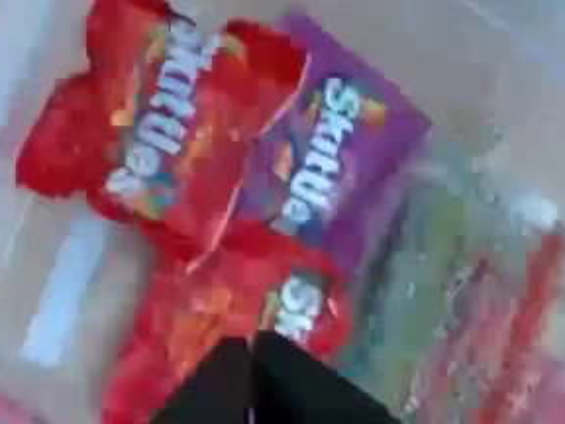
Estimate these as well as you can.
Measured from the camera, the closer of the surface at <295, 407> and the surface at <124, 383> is the surface at <295, 407>.
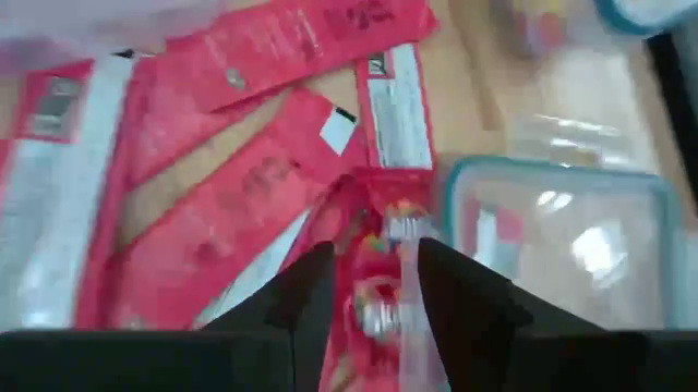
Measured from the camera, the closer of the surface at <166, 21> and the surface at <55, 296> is the surface at <55, 296>.
